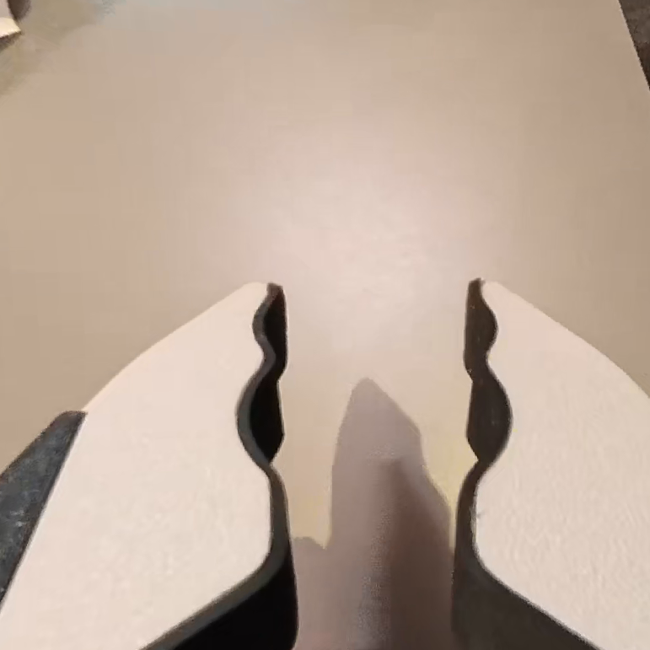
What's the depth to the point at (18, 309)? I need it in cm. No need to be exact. 24 cm
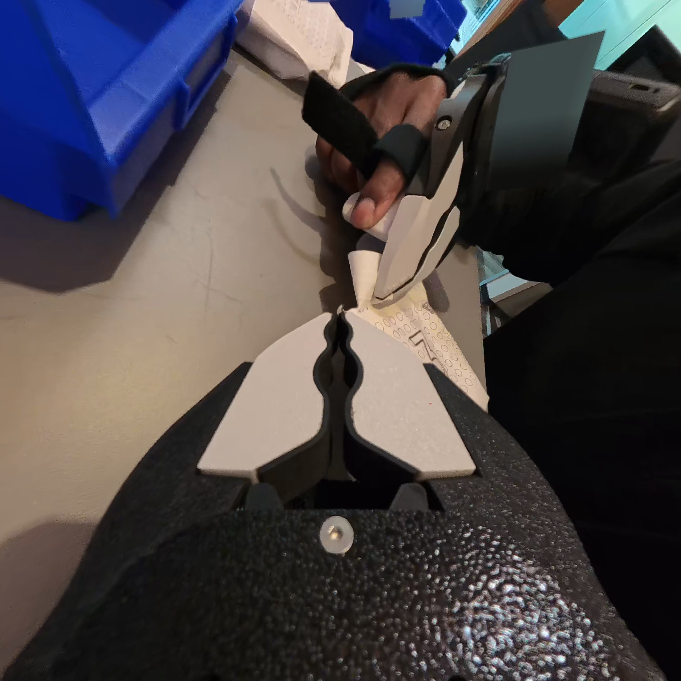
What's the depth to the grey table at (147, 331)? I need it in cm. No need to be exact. 12 cm
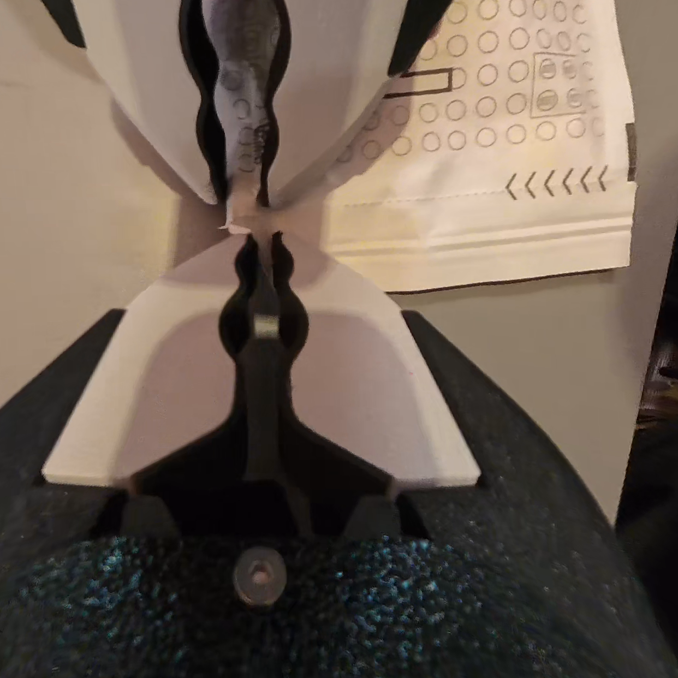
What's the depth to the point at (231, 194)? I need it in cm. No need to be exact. 13 cm
